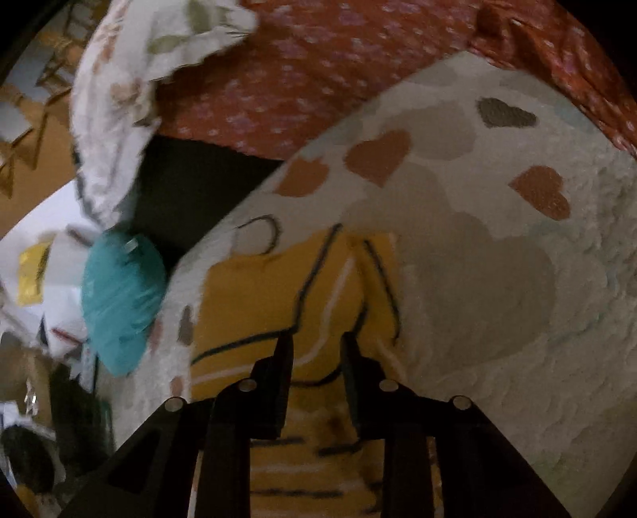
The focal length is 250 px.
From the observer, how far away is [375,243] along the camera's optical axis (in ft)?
0.673

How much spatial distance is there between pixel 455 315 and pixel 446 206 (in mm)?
99

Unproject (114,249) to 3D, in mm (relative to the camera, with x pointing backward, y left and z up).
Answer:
(-416, 455, 52)

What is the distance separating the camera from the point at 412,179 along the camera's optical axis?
0.225m

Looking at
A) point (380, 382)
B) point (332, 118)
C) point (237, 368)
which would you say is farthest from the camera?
point (332, 118)

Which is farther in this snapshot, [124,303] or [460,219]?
[124,303]

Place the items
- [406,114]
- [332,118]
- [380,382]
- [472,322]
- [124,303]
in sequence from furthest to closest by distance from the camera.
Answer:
[124,303] > [332,118] > [406,114] > [472,322] > [380,382]

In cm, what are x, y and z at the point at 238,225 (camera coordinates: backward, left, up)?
(-40.7, 13.2, 8.2)

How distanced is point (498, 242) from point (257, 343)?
20.7 cm

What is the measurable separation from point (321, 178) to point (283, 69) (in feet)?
0.642

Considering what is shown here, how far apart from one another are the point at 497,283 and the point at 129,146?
0.494 meters

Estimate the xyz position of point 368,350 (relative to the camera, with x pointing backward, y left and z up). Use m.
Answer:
(-0.145, -0.034, -0.049)

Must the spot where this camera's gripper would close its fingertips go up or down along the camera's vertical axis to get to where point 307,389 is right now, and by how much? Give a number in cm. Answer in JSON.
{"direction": "down", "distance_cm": 3.6}

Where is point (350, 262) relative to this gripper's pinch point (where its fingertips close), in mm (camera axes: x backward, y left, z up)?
(-48, -25, 44)

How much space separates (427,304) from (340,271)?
7.4cm

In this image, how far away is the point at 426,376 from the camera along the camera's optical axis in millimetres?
155

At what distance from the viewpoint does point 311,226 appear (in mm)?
288

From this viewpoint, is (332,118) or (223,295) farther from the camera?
(332,118)

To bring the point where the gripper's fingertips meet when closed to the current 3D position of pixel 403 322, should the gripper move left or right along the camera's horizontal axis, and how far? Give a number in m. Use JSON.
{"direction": "right", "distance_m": 0.070}

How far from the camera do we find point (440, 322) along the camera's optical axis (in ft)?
0.544

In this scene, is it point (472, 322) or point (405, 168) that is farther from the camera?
point (405, 168)

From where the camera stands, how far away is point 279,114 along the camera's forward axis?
345 millimetres

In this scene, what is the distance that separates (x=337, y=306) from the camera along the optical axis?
16.2cm

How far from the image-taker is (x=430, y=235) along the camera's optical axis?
19.5 centimetres

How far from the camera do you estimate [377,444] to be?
105 mm

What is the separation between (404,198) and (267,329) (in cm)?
17.7

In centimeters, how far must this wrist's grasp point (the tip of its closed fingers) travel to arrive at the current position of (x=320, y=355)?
2.5
